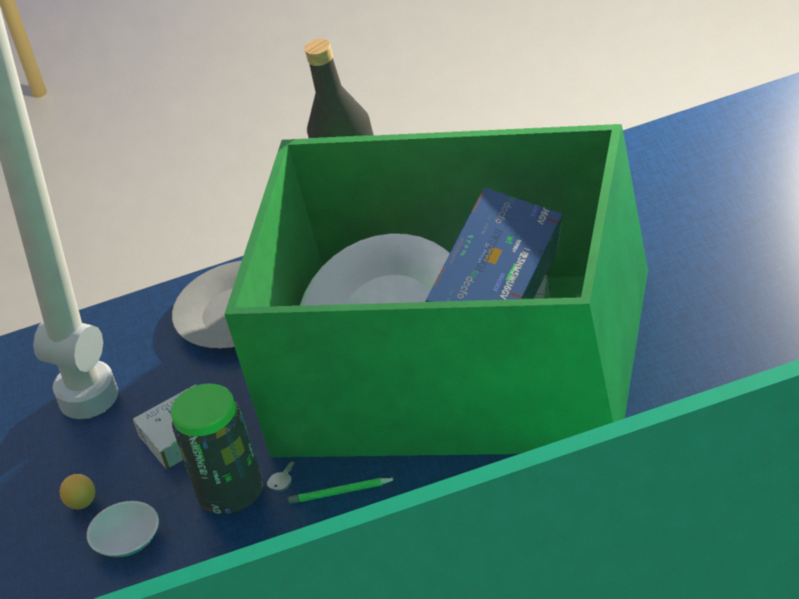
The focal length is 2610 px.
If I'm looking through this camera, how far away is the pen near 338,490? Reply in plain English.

Judging by eye, the pen near 338,490 is 9.4ft from the camera.

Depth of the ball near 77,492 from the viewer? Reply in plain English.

The depth at the ball near 77,492 is 9.6ft.

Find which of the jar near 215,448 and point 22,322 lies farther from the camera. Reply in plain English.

Seen from the camera, of the jar near 215,448 and point 22,322 the further one is point 22,322.

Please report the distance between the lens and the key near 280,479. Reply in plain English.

The distance from the camera to the key near 280,479 is 9.6ft.

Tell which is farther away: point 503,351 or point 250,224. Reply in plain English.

Between point 503,351 and point 250,224, the one lying at greater depth is point 250,224.

